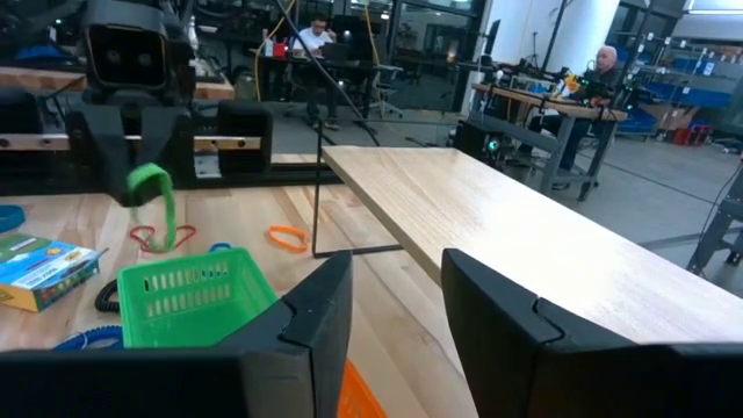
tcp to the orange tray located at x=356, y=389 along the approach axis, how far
10.1 cm.
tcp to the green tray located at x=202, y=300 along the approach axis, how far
21.4 cm.
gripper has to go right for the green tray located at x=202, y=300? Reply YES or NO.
NO.
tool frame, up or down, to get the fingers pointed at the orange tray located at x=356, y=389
Down.
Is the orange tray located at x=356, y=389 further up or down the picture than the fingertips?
Down.
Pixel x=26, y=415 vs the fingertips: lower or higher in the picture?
Lower.
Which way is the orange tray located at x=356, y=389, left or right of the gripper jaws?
Left.
